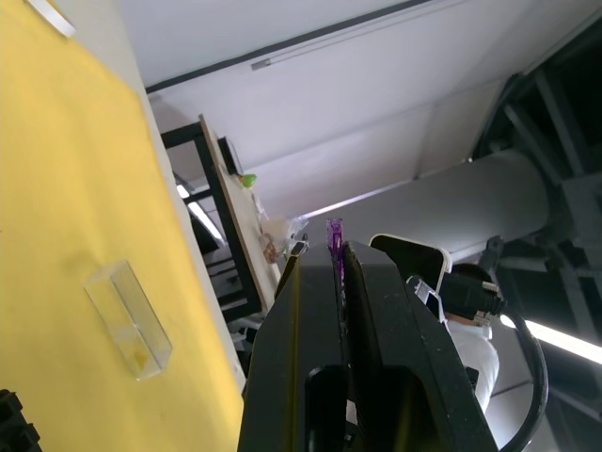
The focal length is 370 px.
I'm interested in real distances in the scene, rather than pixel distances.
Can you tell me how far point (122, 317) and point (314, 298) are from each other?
0.244 meters

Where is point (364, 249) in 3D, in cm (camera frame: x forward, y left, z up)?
(8.8, -1.7, -0.7)

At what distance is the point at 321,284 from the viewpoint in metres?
0.072

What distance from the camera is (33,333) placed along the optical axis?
0.202 m

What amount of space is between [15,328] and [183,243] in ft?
1.201

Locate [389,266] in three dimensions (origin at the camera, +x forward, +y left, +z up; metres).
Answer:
(0.078, -0.020, -0.010)

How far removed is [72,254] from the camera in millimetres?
263

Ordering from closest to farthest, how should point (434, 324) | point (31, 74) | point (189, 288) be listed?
1. point (434, 324)
2. point (31, 74)
3. point (189, 288)

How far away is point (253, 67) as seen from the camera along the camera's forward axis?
1.484m

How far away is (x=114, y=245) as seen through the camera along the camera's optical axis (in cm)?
32.9

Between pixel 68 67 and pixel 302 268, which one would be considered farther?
pixel 68 67

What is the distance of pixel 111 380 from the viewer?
255mm

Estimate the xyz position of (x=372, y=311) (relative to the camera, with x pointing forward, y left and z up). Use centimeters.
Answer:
(6.5, -1.4, -1.6)

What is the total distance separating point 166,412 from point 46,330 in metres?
0.148

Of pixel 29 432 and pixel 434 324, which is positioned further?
pixel 29 432

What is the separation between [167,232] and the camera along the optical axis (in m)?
0.505

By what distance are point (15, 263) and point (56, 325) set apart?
1.74 inches

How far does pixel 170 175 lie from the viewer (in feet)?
2.034

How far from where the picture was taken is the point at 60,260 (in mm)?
246

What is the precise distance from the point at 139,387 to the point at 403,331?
0.288m

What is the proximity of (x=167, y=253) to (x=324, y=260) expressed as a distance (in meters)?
0.431

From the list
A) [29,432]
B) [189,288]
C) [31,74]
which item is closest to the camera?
[29,432]

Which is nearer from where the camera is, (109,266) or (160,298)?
(109,266)
